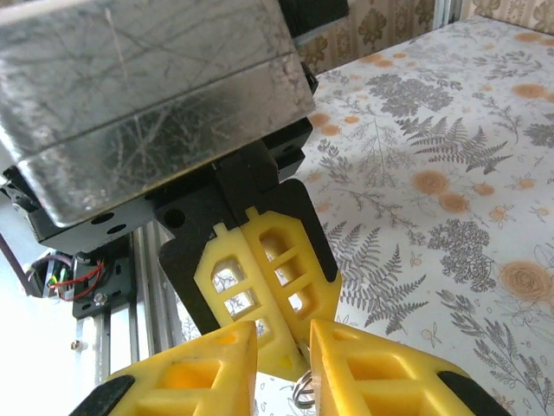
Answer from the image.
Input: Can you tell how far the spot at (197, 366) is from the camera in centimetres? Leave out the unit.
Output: 7.2
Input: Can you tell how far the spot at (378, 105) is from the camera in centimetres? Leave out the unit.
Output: 53.7
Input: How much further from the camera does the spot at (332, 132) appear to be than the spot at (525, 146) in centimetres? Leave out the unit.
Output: 10.7
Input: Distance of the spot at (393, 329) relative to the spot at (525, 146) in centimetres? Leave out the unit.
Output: 29.2
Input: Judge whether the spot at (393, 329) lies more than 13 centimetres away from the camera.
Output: yep
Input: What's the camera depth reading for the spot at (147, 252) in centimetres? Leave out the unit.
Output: 42.3
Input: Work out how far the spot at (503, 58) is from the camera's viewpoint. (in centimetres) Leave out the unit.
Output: 55.5
